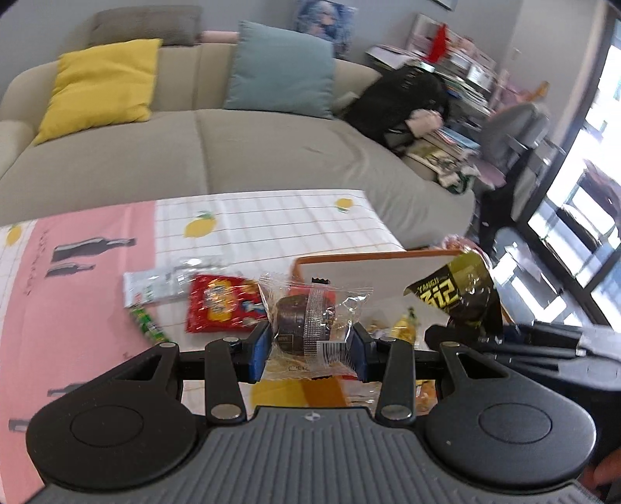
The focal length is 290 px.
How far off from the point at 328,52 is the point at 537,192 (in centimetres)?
181.1

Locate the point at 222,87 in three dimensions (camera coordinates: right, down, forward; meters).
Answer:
(-0.363, -0.696, 0.991)

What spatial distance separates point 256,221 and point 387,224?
0.489m

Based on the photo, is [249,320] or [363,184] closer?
[249,320]

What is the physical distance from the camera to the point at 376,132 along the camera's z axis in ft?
3.393

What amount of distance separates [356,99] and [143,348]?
1.183m

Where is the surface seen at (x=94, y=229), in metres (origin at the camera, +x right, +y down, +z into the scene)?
(-0.403, -0.053, 0.425)

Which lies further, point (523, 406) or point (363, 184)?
point (363, 184)

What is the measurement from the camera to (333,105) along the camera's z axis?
1.112 meters

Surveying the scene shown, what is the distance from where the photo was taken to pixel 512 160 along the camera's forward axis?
1.076 m

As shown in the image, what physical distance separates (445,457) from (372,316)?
40.1 cm

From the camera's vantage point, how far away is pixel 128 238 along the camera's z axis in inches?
17.04

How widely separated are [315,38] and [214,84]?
19.21 inches

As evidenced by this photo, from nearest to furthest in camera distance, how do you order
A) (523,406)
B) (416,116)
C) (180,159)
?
(523,406) → (180,159) → (416,116)

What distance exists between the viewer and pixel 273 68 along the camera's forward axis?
3.121 feet

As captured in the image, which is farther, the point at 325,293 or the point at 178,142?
the point at 178,142

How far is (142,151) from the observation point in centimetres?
63.6

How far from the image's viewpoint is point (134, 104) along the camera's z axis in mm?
714

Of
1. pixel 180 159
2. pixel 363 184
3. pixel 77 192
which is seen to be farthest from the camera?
pixel 363 184

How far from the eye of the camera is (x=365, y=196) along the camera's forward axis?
735 millimetres

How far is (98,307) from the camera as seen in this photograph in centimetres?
32.8

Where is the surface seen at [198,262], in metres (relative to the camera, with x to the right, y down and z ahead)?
(-0.178, 0.006, 0.429)

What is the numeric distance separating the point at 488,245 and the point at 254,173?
1.185 m
